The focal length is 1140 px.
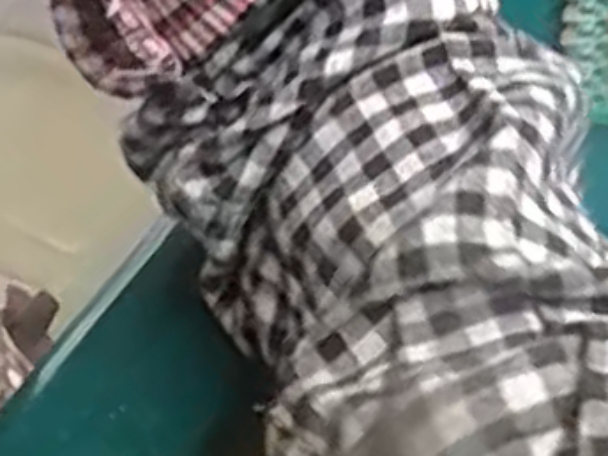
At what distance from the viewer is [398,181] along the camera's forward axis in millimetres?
258

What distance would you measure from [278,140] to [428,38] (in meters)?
0.045

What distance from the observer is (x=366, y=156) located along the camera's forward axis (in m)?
0.266

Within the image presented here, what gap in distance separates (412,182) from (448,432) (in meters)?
0.078

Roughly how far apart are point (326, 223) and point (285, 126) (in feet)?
0.102

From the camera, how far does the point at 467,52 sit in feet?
0.895

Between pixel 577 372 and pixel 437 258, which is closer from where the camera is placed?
pixel 577 372

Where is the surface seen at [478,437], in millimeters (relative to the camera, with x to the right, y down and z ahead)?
(29, 35, 190)

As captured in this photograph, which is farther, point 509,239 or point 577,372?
point 509,239

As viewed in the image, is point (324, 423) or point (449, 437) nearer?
point (449, 437)

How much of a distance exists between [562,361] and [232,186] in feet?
0.388

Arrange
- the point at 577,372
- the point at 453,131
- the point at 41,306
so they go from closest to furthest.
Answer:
the point at 577,372 < the point at 453,131 < the point at 41,306

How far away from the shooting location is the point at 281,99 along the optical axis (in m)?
0.276

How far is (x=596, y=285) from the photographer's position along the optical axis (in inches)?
8.60

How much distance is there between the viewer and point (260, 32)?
0.299 meters

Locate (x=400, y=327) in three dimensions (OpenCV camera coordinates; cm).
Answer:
(1.9, 2.0, 22.8)

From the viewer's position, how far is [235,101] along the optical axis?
31.7cm

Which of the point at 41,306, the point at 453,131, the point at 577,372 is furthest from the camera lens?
the point at 41,306

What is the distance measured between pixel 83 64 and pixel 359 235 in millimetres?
97

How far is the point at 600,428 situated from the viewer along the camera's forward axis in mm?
183

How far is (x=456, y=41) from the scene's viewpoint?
274 millimetres

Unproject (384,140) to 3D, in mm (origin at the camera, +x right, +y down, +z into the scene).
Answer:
(19, -20, 264)

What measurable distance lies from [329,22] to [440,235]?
9.0cm
